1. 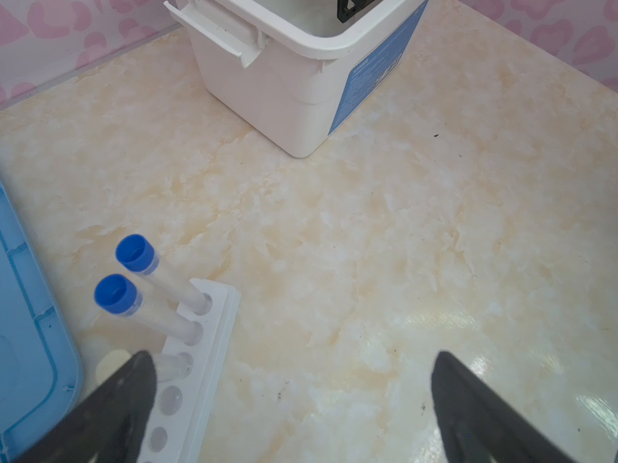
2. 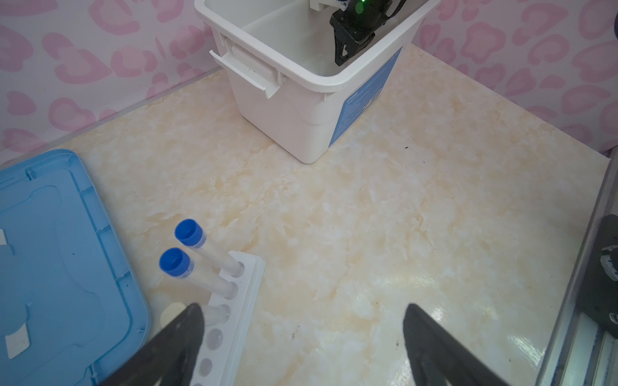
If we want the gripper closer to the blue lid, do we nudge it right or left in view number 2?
left

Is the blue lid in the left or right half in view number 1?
left

